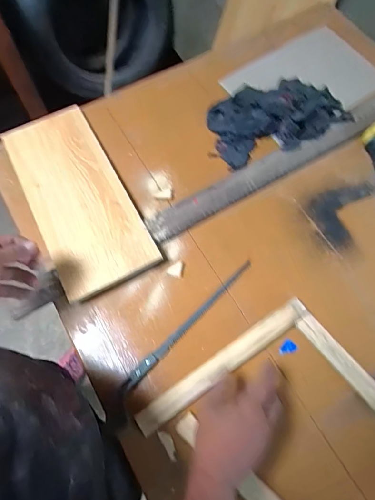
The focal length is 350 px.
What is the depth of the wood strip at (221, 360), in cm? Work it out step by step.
Endpoints: (139, 428), (302, 304)
Real size: about 30.2 cm
Size in pixels = sqrt((302 - 139)^2 + (428 - 304)^2) = 205 px
Distance from the camera = focal length * real size / size in pixels = 350 * 30.2 / 205 = 51.6 cm
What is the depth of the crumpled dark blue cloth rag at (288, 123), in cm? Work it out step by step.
Endpoints: (215, 148), (340, 101)
Real size: about 25.3 cm
Size in pixels = sqrt((340 - 215)^2 + (148 - 101)^2) = 134 px
Distance from the camera = focal length * real size / size in pixels = 350 * 25.3 / 134 = 66.1 cm
